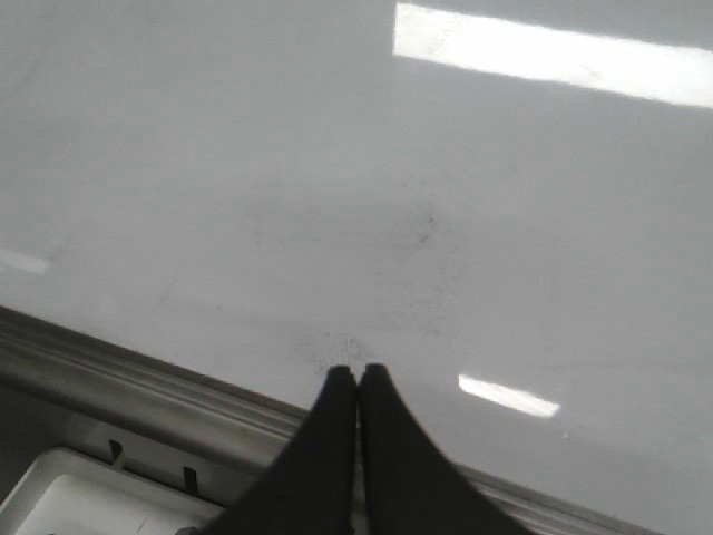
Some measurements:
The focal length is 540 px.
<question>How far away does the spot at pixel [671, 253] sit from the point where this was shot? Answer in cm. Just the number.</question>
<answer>17.4</answer>
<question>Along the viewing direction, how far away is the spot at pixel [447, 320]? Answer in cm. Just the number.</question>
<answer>17.9</answer>
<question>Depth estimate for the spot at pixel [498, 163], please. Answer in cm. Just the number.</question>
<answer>18.2</answer>
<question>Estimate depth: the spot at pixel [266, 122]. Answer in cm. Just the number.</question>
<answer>19.2</answer>
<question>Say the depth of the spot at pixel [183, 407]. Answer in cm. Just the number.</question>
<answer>19.3</answer>
